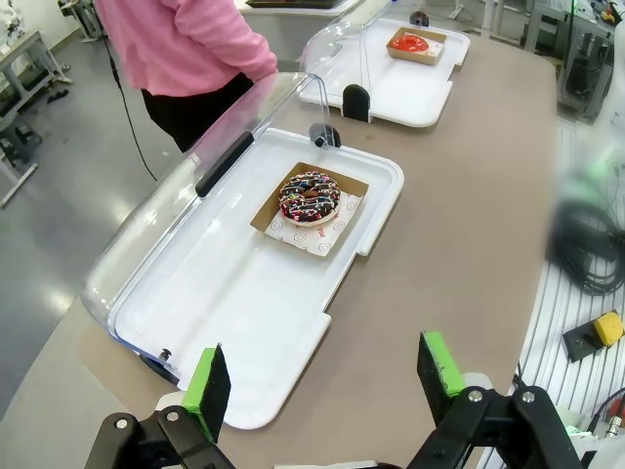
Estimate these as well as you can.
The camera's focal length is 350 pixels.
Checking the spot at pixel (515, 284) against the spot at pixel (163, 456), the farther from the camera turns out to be the spot at pixel (515, 284).
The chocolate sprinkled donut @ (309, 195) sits 21 inches from the camera.
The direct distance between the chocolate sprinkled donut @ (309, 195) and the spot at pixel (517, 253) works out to 13 inches.
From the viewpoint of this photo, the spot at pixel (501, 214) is 20 inches away.
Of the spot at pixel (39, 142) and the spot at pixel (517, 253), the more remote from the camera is the spot at pixel (39, 142).
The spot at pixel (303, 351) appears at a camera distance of 17 inches.
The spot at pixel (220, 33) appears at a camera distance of 21 inches.
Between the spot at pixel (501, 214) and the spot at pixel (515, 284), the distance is 5 inches.
